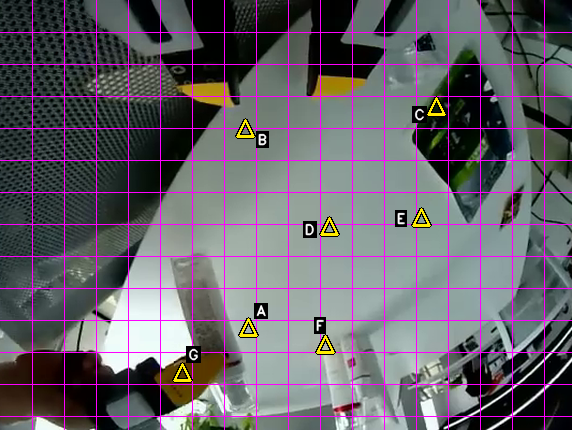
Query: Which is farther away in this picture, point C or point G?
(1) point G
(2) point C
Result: (2) point C
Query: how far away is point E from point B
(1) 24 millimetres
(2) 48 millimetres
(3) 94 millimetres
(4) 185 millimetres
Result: (4) 185 millimetres
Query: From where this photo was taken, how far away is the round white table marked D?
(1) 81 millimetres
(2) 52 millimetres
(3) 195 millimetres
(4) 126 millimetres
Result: (3) 195 millimetres
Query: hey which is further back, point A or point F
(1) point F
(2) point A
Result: (1) point F
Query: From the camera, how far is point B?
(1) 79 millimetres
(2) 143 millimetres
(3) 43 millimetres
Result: (2) 143 millimetres
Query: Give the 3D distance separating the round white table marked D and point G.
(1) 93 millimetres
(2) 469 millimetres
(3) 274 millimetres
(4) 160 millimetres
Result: (4) 160 millimetres
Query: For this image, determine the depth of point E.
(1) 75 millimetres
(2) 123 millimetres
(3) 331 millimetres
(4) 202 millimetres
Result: (4) 202 millimetres
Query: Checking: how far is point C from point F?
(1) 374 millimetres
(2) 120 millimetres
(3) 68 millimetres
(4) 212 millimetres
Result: (1) 374 millimetres
